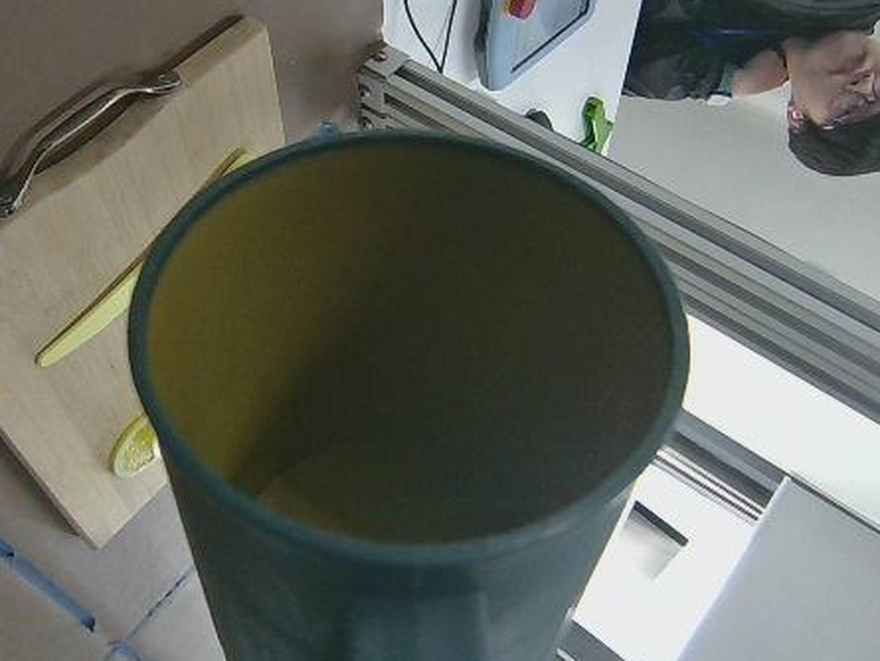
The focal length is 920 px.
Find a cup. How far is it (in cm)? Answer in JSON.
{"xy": [447, 519], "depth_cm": 20.3}
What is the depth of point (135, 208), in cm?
50.5
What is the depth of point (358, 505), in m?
0.206
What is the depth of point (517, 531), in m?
0.109
